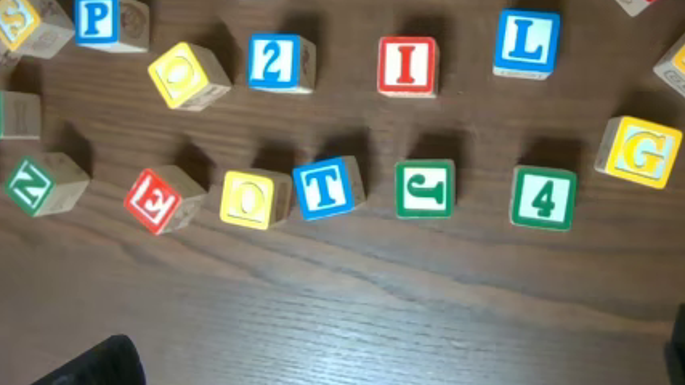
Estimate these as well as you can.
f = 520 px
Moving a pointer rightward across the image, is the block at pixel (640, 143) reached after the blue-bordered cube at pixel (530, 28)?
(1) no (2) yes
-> (2) yes
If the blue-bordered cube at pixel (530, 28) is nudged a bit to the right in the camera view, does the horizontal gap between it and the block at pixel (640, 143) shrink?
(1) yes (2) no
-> (1) yes
